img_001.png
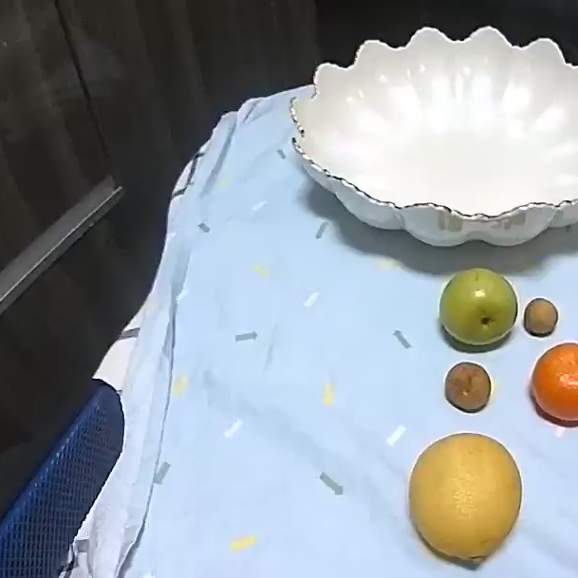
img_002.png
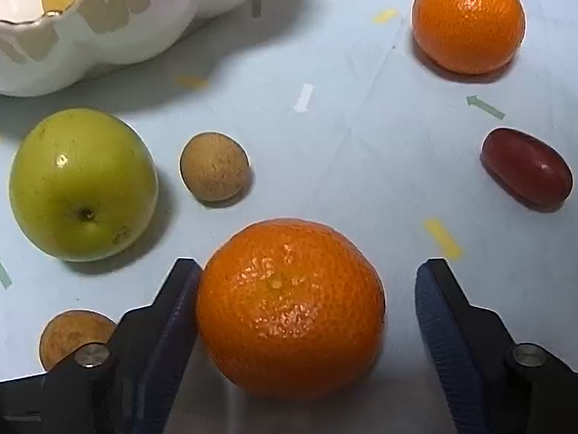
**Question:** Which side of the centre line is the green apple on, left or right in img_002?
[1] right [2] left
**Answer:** [2] left

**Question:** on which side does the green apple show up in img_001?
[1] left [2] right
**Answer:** [2] right

